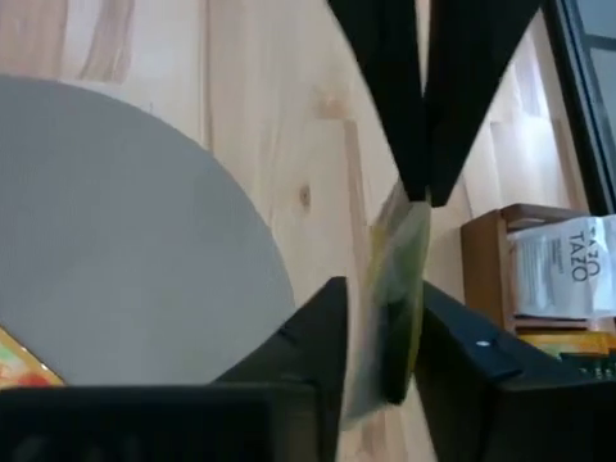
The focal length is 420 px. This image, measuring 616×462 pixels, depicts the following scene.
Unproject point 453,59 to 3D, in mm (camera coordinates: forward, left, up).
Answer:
(74, -27, 32)

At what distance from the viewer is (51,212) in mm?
280

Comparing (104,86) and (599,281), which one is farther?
(104,86)

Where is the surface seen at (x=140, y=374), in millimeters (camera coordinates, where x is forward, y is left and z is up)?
(266, 103, -88)

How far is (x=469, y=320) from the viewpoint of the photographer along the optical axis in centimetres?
7.7

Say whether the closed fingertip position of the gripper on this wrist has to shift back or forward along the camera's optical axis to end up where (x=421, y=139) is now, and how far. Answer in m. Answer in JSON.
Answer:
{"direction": "back", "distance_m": 0.021}

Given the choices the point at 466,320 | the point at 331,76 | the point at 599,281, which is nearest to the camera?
the point at 466,320

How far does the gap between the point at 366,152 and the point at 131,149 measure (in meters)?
0.175

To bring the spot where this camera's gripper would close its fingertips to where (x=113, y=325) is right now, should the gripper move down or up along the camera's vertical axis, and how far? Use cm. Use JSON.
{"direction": "down", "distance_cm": 4.0}

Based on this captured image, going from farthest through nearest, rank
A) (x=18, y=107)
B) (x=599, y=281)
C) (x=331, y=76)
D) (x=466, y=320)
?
1. (x=331, y=76)
2. (x=18, y=107)
3. (x=599, y=281)
4. (x=466, y=320)

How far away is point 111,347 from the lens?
266mm

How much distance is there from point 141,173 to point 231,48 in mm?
127

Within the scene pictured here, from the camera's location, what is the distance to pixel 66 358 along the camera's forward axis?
0.854 feet

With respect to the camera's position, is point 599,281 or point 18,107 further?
point 18,107

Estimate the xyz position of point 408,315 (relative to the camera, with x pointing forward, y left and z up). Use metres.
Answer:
(0.087, -0.021, -0.018)

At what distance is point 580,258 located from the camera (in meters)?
0.268

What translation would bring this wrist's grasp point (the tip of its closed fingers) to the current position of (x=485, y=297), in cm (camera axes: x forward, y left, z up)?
(18.9, -11.1, -3.0)

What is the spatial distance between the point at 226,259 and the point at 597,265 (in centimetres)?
25.4

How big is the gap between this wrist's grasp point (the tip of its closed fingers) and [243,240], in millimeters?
204

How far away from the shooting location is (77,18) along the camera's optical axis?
0.318 metres

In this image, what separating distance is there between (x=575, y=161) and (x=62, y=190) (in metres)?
0.438

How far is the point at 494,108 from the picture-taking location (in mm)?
383

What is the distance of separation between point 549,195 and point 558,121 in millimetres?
85

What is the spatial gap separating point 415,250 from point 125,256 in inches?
9.40

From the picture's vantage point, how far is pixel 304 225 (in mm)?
313

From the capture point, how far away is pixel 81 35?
0.315 metres

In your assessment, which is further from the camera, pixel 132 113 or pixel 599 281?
pixel 132 113
